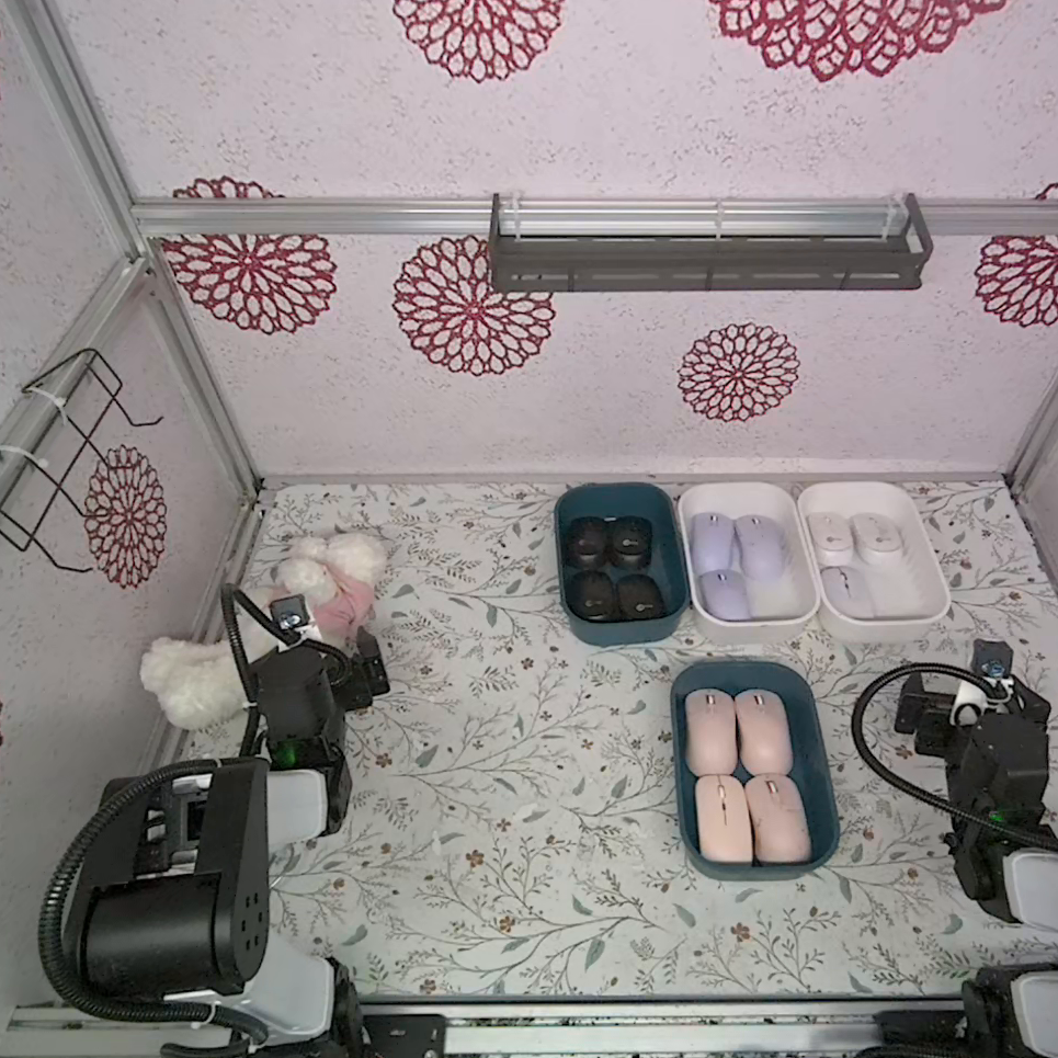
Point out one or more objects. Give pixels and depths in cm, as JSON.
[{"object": "black mouse", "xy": [582, 538], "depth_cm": 113.2}, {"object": "large purple mouse bottom", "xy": [764, 543], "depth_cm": 112.3}]
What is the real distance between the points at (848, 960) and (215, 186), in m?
1.083
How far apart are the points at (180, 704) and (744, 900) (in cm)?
63.1
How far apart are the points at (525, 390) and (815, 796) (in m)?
0.662
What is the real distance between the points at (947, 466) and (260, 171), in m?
1.031
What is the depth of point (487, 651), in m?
1.044
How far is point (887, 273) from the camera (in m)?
0.921
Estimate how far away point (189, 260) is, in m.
1.002
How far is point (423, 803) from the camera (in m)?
0.918
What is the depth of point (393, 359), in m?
1.114
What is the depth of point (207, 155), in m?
0.905
